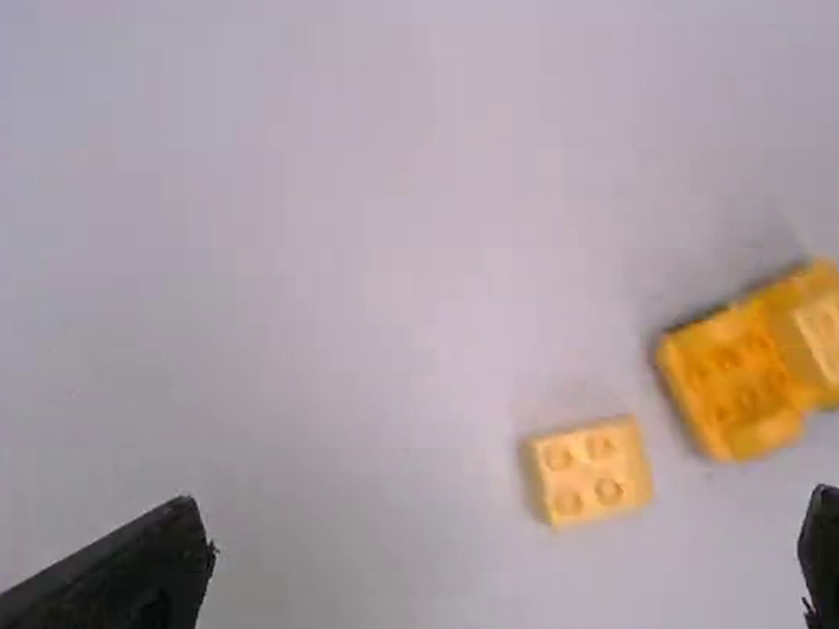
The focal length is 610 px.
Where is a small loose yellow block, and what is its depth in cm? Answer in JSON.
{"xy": [589, 470], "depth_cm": 22.4}
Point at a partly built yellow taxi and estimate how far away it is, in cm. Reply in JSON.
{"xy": [738, 376], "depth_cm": 24.2}
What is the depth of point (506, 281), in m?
0.252
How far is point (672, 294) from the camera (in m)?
0.268
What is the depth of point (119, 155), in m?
0.228
